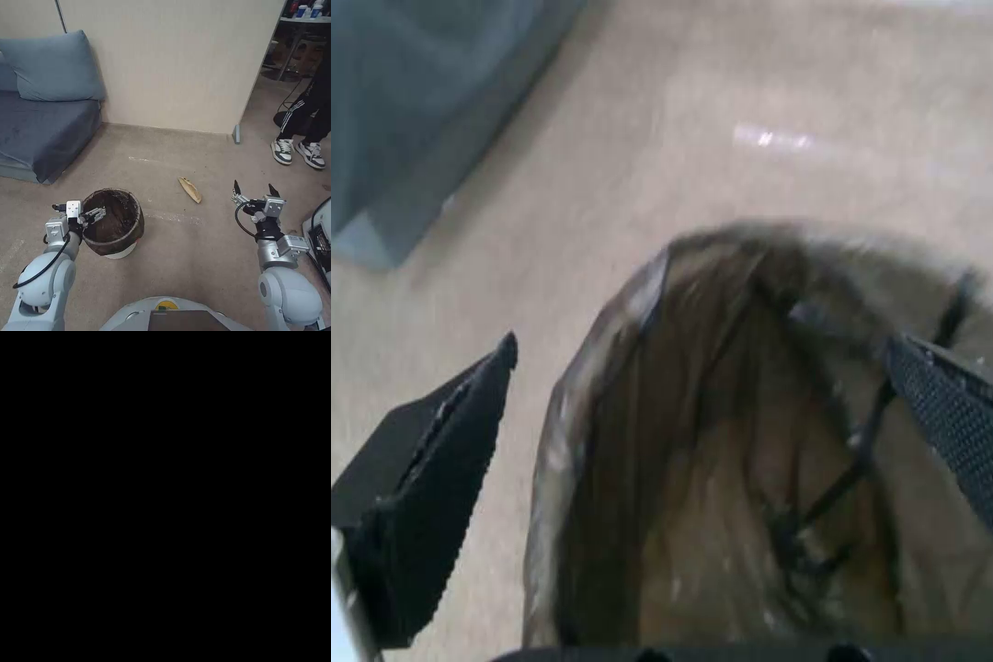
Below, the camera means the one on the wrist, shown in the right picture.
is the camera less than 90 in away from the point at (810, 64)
Yes.

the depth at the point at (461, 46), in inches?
24.7 in.

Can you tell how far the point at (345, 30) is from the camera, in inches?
18.3 in.

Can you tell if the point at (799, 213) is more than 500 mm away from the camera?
Yes.

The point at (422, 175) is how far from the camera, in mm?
645 mm.

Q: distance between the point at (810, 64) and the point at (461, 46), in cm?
64.3 cm.

